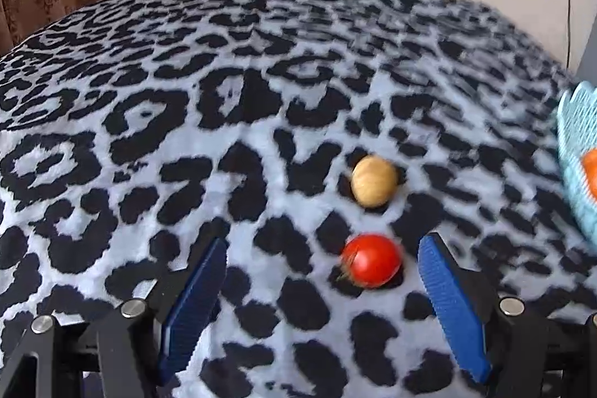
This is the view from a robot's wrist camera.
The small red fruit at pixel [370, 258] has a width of 2.6 centimetres.
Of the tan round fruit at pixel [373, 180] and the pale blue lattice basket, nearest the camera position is the tan round fruit.
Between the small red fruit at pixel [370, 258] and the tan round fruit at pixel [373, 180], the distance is 5.0 centimetres.
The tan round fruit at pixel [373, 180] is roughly 2.8 centimetres across.
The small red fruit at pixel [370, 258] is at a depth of 14.9 centimetres.
